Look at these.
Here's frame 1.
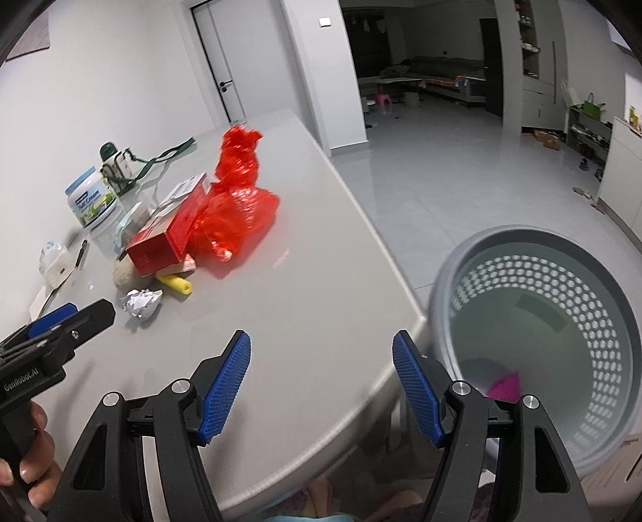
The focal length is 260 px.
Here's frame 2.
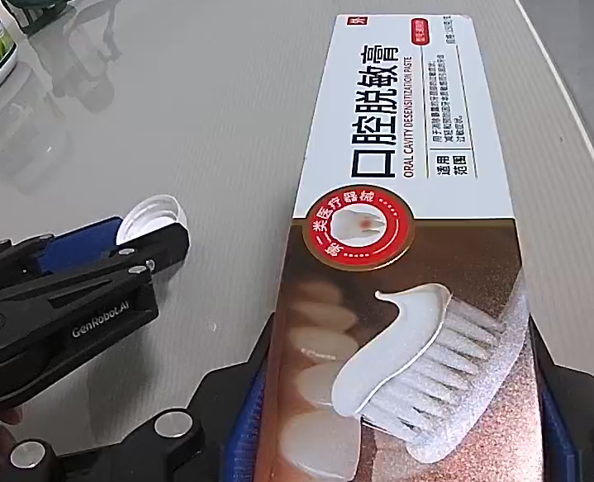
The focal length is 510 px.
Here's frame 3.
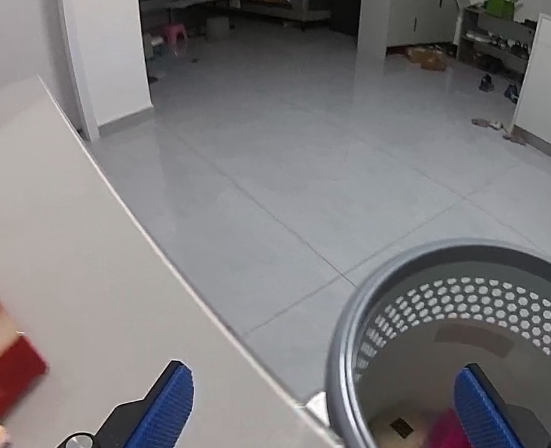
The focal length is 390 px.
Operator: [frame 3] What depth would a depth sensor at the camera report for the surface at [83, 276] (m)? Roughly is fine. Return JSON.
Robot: {"result_m": 0.26}
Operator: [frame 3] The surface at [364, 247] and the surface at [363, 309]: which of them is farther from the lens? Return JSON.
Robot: {"result": "surface at [364, 247]"}
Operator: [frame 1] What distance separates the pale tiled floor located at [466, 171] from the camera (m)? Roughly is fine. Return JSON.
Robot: {"result_m": 1.70}
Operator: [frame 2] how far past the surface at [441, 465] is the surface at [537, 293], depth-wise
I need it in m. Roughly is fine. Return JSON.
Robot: {"result_m": 0.10}
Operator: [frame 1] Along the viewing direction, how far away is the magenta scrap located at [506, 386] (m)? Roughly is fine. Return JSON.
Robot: {"result_m": 0.29}
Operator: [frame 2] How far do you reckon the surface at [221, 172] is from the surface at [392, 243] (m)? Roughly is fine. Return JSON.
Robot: {"result_m": 0.19}
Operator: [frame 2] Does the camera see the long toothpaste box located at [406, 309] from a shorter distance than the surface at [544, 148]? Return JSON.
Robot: {"result": true}
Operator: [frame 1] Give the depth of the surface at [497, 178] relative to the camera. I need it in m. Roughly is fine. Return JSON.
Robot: {"result_m": 1.57}
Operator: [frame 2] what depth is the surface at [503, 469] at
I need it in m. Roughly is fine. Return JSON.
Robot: {"result_m": 0.07}
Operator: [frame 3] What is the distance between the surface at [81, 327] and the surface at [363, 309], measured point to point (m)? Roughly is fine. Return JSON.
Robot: {"result_m": 0.19}
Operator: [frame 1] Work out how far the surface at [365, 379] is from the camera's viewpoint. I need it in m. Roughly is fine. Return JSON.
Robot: {"result_m": 0.14}
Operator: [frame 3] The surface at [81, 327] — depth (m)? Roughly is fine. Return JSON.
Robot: {"result_m": 0.23}
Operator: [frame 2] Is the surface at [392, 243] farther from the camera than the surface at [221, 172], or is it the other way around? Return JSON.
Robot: {"result": "surface at [221, 172]"}
